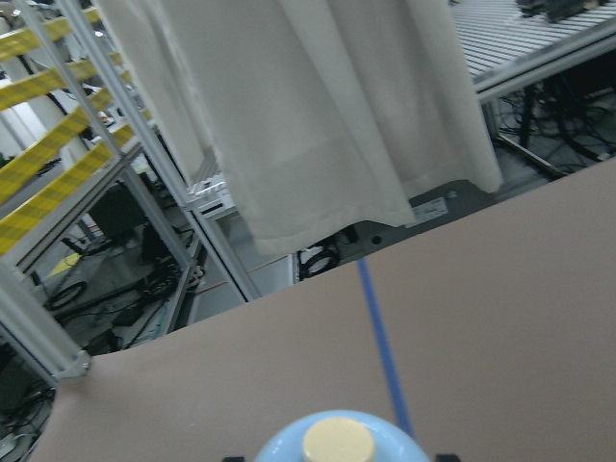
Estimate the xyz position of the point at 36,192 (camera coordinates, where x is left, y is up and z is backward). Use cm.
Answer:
(108.4, 15.9, -177.8)

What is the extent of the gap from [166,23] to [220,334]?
70.6cm

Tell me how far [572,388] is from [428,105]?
0.83 meters

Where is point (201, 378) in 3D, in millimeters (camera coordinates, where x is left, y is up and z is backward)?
(114, -157, -481)

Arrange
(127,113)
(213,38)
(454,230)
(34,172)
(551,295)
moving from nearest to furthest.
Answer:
(551,295) → (454,230) → (213,38) → (127,113) → (34,172)

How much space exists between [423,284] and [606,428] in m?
0.20

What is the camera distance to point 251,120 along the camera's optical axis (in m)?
1.01

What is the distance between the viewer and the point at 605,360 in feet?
1.01

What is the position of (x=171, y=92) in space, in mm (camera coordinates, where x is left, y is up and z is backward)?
(402, 413, -1318)

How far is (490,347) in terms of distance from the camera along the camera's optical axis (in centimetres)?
35.8

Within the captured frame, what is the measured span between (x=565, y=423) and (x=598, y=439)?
0.02 metres

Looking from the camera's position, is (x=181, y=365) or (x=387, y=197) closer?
(x=181, y=365)

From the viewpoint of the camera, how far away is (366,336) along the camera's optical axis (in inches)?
16.89

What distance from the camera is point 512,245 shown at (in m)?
0.45

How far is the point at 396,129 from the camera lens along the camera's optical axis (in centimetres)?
104.1

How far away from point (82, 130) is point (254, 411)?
6.525ft

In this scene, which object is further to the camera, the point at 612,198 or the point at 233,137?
the point at 233,137

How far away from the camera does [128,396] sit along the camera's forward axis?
20.04 inches

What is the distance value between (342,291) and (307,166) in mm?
607

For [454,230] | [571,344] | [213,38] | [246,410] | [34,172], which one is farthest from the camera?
[34,172]

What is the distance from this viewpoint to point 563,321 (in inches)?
13.69

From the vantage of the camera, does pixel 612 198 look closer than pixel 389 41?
Yes

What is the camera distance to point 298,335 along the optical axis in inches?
18.54
